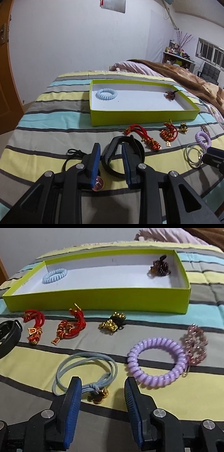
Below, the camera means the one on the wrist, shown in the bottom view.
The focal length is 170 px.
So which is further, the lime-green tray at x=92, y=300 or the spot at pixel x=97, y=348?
lime-green tray at x=92, y=300
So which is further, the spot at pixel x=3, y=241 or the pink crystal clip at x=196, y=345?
spot at pixel x=3, y=241
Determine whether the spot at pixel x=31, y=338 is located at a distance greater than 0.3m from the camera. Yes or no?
no
